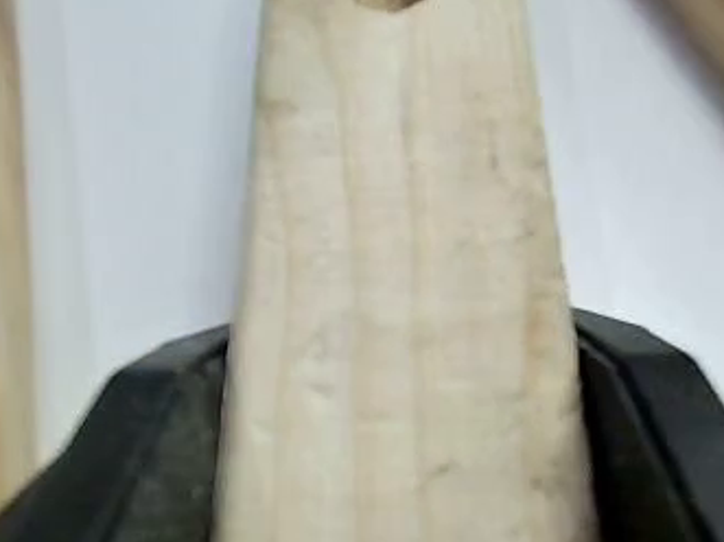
depth from camera for the leg at pixel (401, 230)
Measure in centimeters. Number only.

8.3

Compare the depth of the point at (313, 158) and the point at (626, 405). Which is farther?

point at (313, 158)

Estimate the distance from the camera to the point at (399, 436). Measure in centimeters. Number only.

7.1

please estimate depth for the point at (327, 492)
Measure in centimeters. Number only.

6.9

What distance separates the point at (287, 519) from the camera? Measure in centimeters. Number only.

6.8

Work out how far the point at (701, 420) is from the camera's viewpoint. Measure in centimeters. Number only.

6.1

